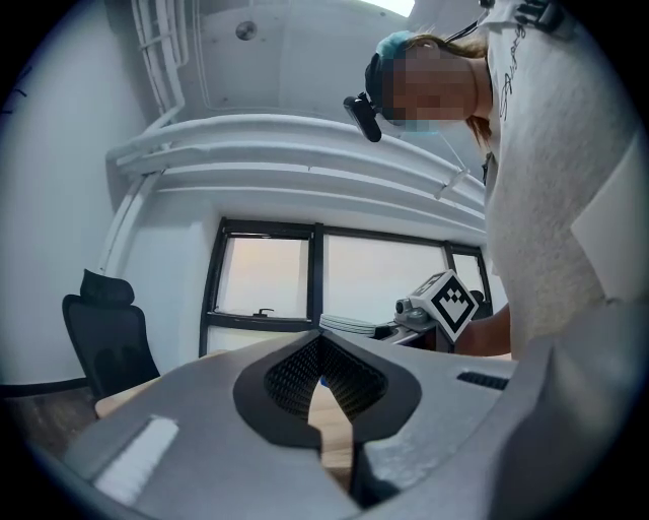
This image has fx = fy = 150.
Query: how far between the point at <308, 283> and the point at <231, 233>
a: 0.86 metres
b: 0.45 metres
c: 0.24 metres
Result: a
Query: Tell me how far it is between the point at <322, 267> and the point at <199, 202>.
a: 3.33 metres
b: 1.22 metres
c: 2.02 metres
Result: b
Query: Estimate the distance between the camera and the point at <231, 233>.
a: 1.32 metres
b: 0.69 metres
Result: a
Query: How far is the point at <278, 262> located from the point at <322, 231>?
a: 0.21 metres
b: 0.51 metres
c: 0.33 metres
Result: b
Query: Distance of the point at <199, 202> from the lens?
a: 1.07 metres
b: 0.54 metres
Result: a
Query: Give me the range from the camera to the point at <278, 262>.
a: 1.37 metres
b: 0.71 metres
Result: a
